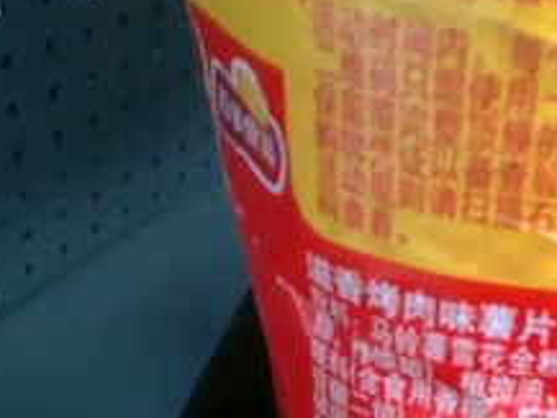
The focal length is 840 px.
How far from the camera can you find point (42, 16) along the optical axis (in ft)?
1.324

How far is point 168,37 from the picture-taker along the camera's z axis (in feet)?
1.567

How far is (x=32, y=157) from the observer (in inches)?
17.02

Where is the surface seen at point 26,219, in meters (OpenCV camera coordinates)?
(-0.123, 0.006, 0.445)

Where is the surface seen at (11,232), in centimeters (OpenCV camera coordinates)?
(-12.9, 1.2, 44.0)

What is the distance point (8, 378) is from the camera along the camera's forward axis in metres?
0.422

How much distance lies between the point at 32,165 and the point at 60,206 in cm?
3.3

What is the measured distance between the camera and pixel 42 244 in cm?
46.1

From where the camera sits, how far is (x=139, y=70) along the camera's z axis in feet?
1.540

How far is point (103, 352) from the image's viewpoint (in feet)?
1.456

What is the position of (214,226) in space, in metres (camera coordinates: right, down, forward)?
(-0.038, 0.011, 0.542)

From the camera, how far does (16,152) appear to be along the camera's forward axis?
16.76 inches

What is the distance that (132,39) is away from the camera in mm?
457
